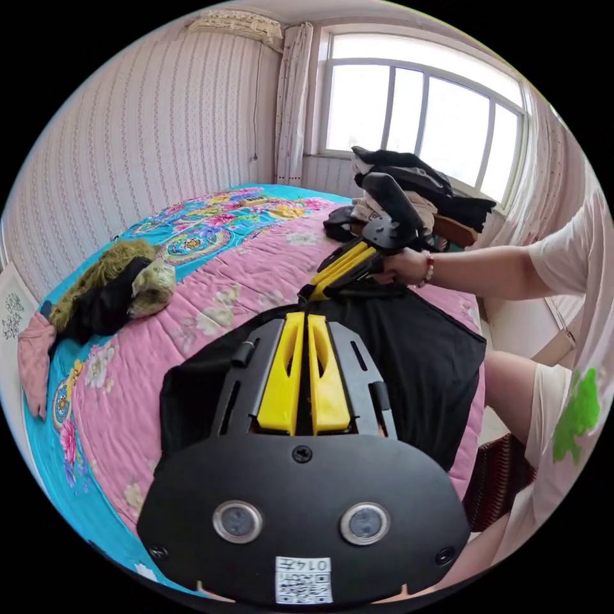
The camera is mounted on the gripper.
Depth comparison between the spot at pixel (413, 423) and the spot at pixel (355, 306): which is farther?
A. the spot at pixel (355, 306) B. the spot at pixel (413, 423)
A.
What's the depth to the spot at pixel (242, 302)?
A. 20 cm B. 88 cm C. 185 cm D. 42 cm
D.
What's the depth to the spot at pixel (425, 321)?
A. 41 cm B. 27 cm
A.
